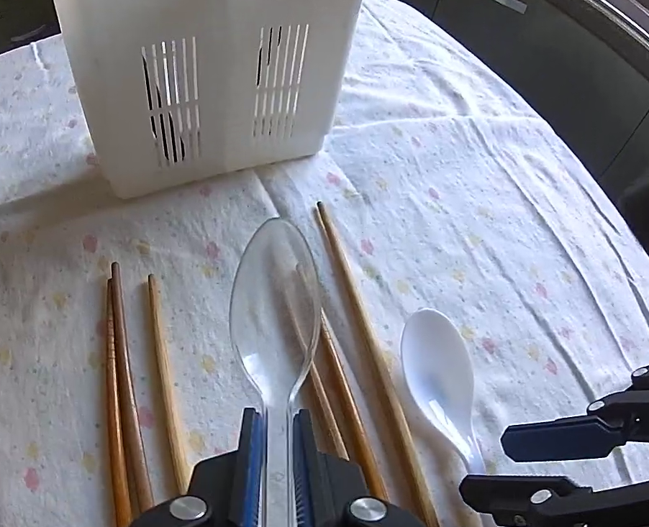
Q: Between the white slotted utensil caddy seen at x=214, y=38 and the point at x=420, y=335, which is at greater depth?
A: The point at x=420, y=335 sits farther back.
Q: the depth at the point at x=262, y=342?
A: Estimated at 7.9 inches.
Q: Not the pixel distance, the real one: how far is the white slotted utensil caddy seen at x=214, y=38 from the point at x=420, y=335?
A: Around 6.8 inches, point to point.
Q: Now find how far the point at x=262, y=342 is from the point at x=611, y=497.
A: approx 6.2 inches
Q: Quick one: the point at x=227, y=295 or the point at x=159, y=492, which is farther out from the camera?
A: The point at x=227, y=295.
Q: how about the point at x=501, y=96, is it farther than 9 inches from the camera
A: Yes.
